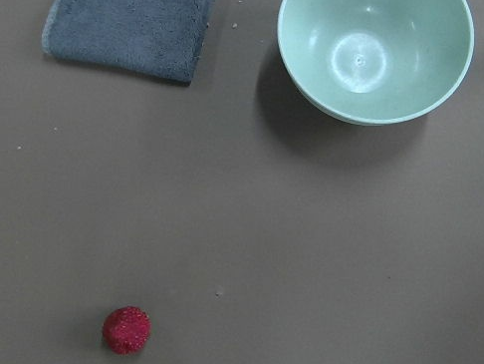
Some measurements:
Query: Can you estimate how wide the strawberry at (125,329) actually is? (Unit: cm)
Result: About 3.3 centimetres.
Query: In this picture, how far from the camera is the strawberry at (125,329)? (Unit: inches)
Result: About 12.1 inches.
